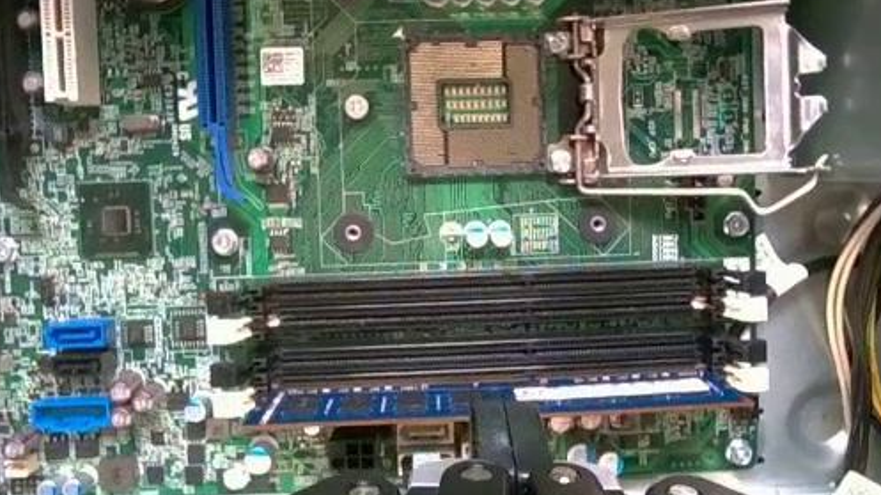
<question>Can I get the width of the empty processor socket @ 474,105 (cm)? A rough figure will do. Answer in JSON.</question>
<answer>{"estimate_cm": 4}</answer>
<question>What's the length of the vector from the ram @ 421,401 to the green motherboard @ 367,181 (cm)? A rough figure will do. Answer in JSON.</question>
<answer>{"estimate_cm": 7}</answer>
